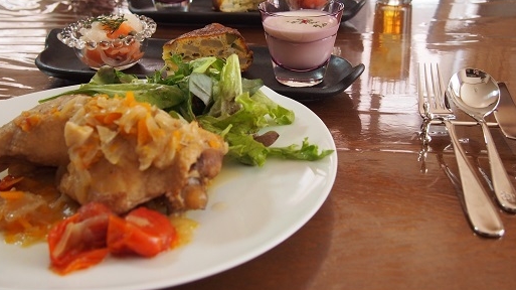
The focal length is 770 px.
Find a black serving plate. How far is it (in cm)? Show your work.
Pixel: (153, 62)
Endpoints: (38, 56), (355, 78)
Apparent size = sqrt((355 - 38)**2 + (78 - 56)**2) = 318 px
Physical size ~ 27.3 cm
Distance = focal length * physical size / apparent size = 770 * 27.3 / 318 = 66.1 cm
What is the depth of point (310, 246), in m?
0.452
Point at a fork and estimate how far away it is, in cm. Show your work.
Pixel: (467, 172)
Endpoints: (420, 63), (493, 237)
Apparent size = sqrt((493 - 420)**2 + (237 - 63)**2) = 189 px
Physical size ~ 12.2 cm
Distance = focal length * physical size / apparent size = 770 * 12.2 / 189 = 49.7 cm
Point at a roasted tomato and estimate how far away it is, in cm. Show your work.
Pixel: (108, 237)
Endpoints: (48, 245), (173, 227)
Apparent size = sqrt((173 - 48)**2 + (245 - 227)**2) = 126 px
Physical size ~ 7.1 cm
Distance = focal length * physical size / apparent size = 770 * 7.1 / 126 = 43.4 cm
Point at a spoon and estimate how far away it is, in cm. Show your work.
Pixel: (479, 107)
Endpoints: (466, 68), (512, 212)
Apparent size = sqrt((512 - 466)**2 + (212 - 68)**2) = 151 px
Physical size ~ 11.6 cm
Distance = focal length * physical size / apparent size = 770 * 11.6 / 151 = 59.2 cm
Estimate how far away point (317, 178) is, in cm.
47.5
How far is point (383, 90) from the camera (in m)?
0.638
